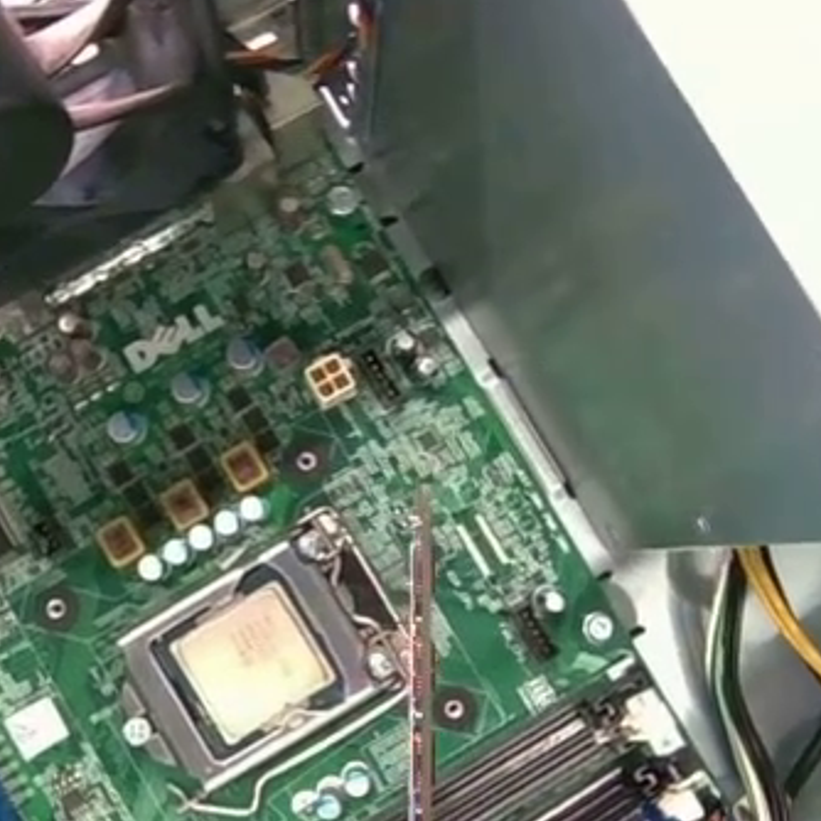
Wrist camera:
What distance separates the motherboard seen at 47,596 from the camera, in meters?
0.253 m
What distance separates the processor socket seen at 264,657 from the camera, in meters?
0.247 m
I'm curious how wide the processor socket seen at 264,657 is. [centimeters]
4.6 cm
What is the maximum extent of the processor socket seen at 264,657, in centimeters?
6.7 cm
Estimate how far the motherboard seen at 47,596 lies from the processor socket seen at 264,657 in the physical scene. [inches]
2.3 in
